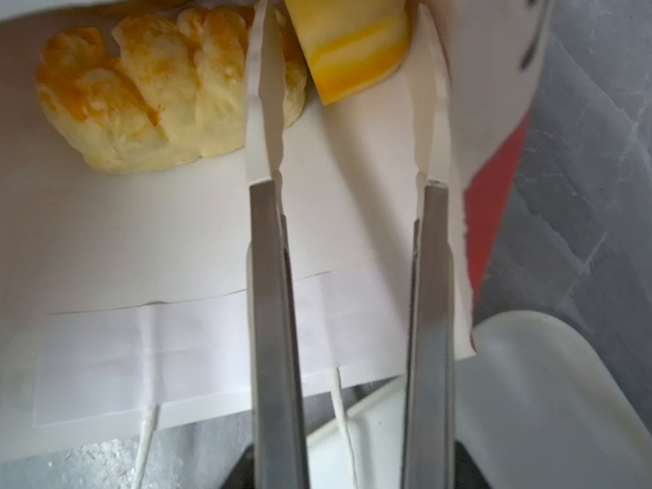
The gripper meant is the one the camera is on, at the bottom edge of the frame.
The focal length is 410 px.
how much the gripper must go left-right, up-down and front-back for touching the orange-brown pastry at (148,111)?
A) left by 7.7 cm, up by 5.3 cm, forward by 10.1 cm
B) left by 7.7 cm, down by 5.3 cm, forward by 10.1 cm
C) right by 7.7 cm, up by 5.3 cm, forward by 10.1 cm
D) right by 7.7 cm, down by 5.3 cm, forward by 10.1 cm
A
